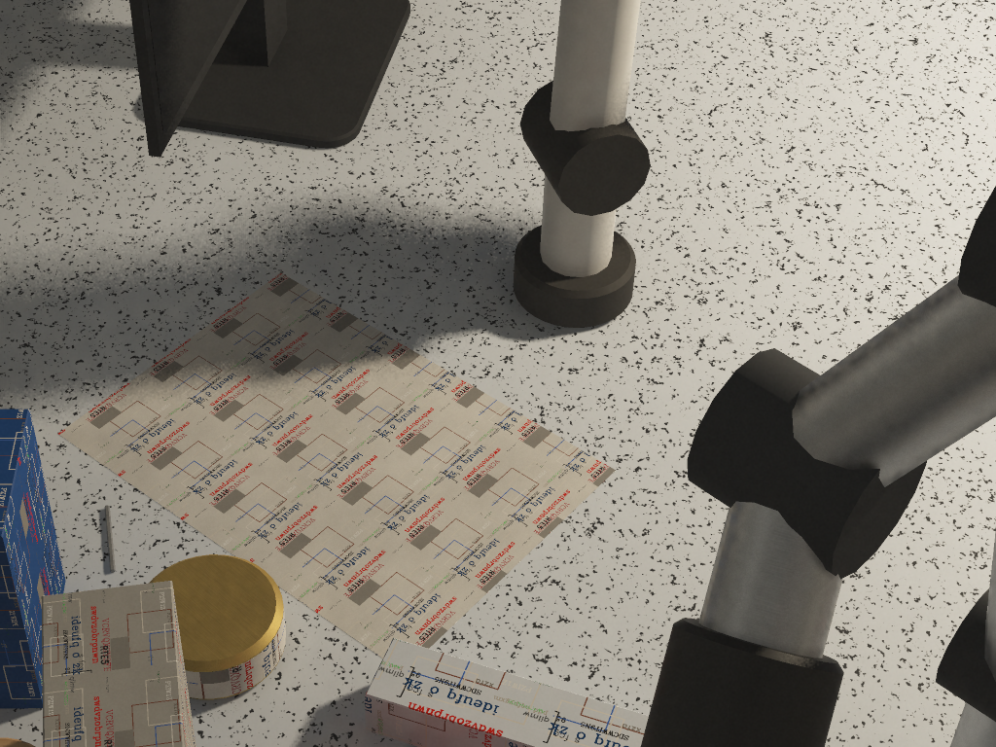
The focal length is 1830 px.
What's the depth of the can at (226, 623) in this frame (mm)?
1045 mm.
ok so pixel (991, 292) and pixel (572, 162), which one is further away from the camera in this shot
Pixel (572, 162).
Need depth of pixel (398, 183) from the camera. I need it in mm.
1393 mm.
